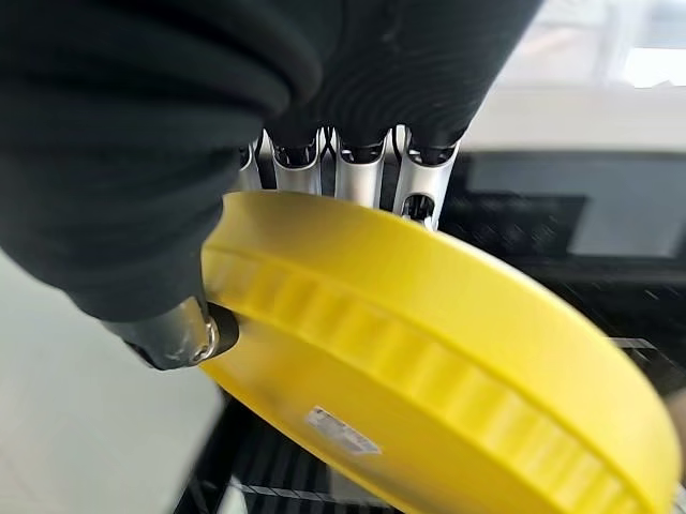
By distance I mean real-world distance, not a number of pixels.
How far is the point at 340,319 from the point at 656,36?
0.824 ft

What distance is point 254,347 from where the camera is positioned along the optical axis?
10.9cm

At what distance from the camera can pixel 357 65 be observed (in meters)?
0.06

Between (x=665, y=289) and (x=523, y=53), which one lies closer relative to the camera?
(x=523, y=53)

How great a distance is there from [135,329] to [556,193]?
0.29 metres

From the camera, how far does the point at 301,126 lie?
87 mm

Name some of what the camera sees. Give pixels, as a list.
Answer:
- small white sticker [345, 431]

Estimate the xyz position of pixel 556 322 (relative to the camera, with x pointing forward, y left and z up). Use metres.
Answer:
(0.070, -0.047, -0.010)

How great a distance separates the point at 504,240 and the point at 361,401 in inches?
9.61

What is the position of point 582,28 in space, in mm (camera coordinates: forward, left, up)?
(183, -139, 135)

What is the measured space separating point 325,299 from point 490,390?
0.04m

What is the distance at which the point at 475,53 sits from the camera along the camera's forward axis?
2.50 inches

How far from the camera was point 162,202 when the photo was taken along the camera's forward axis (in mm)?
51

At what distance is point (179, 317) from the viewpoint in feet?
0.26

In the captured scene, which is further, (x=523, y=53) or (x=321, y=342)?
(x=523, y=53)

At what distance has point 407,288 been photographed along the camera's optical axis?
7.2cm

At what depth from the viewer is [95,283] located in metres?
0.06
